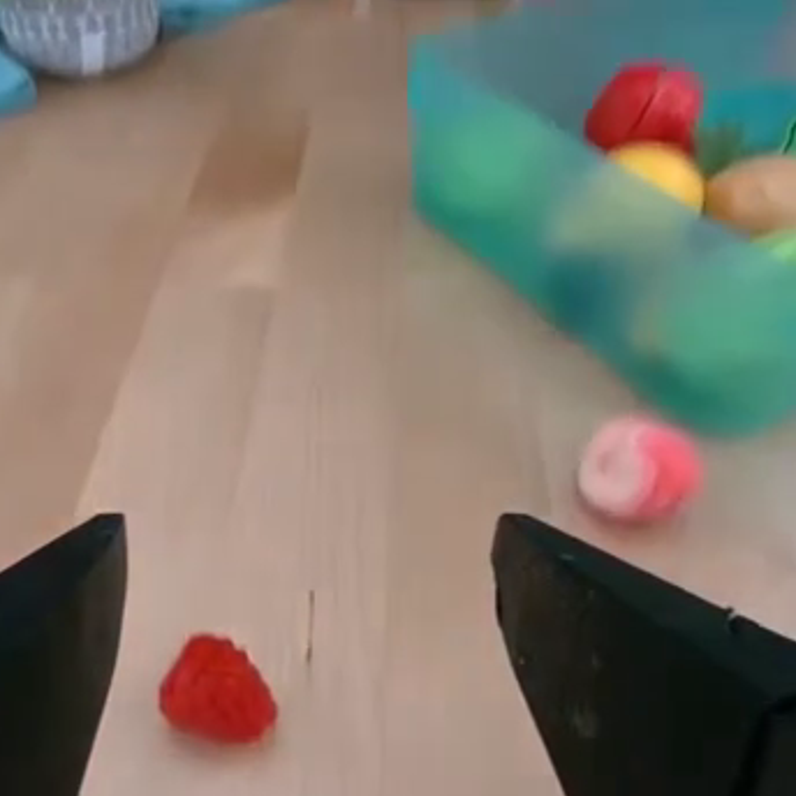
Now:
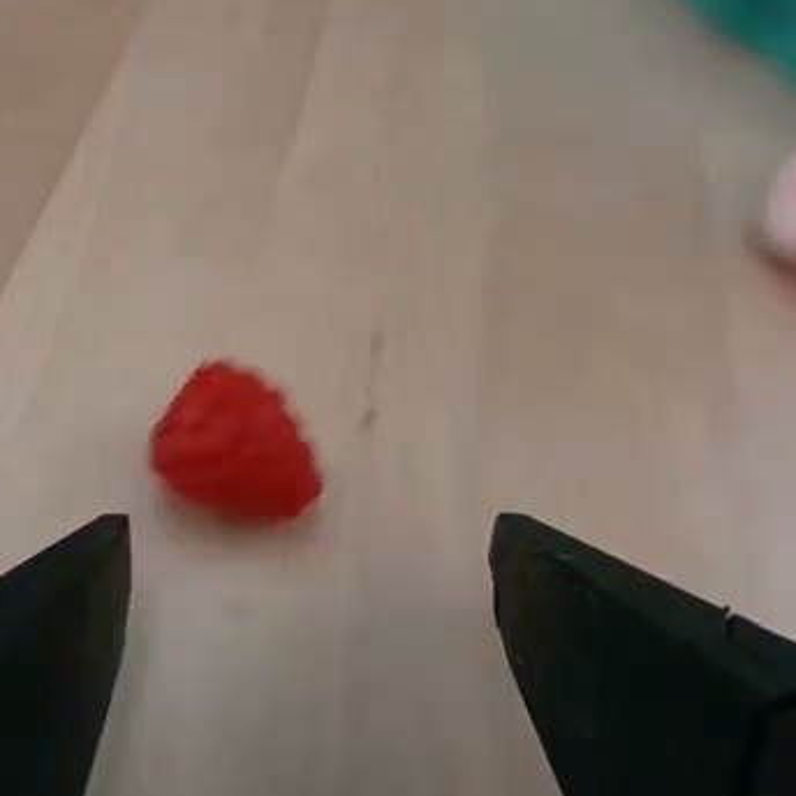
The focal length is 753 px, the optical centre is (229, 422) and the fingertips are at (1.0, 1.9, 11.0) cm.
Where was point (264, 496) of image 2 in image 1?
[236, 728]
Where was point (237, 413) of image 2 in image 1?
[214, 670]
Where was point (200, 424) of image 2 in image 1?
[190, 682]
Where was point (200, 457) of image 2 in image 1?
[191, 706]
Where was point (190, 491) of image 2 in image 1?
[187, 730]
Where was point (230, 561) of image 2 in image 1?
[218, 775]
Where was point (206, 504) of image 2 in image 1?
[198, 737]
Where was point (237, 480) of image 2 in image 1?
[217, 719]
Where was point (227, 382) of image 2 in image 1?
[207, 650]
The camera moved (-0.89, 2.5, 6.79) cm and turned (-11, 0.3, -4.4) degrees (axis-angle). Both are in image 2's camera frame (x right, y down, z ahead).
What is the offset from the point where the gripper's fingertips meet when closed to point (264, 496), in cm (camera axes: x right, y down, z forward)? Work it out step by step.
Match in image 1: (236, 728)
Lens distortion: small
With the camera's turn undone = (236, 728) rotated by (11, -0.3, 4.4) degrees = (215, 570)
Parallax in y = 570 - 496 = 74 px
Pixels from centre = 570 - 422 = 148 px
Depth = (focal length * move down - pixels from centre * move ahead) / parallax = (753 * 2.5 - 148 * 6.79) / 74 = (1882.5 - 1004.92) / 74 = 877.58 / 74 = 11.9 cm
Right of the camera = (x - centre x) * depth / focal length = (264 - 229) * 11.9 / 753 = 0.6 cm
Down from the camera = (y - centre y) * depth / focal length = (496 - 422) * 11.9 / 753 = 1.2 cm
Offset = (right, down, depth) - fingertips = (0.6, 1.2, 11.9) - (1.0, 1.9, 11.0) = (-0.4, -0.7, 0.9) cm
If I closed now, would that point be between the fingertips? maybe
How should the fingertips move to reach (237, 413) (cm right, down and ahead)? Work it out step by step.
Match in image 1: (214, 670)
Lens distortion: small
With the camera's turn undone = (214, 670) rotated by (11, -0.3, 4.4) degrees = (198, 516)
Parallax in y = 516 - 413 = 103 px
Pixels from centre = 516 - 422 = 94 px
Depth = (focal length * move down - pixels from centre * move ahead) / parallax = (753 * 2.5 - 94 * 6.79) / 103 = (1882.5 - 638.26) / 103 = 1244.24 / 103 = 12.1 cm
Right of the camera = (x - centre x) * depth / focal length = (237 - 229) * 12.1 / 753 = 0.1 cm
Down from the camera = (y - centre y) * depth / focal length = (413 - 422) * 12.1 / 753 = -0.1 cm
Offset = (right, down, depth) - fingertips = (0.1, -0.1, 12.1) - (1.0, 1.9, 11.0) = (-0.9, -2.0, 1.1) cm
If I closed now, would that point be between the fingertips? no
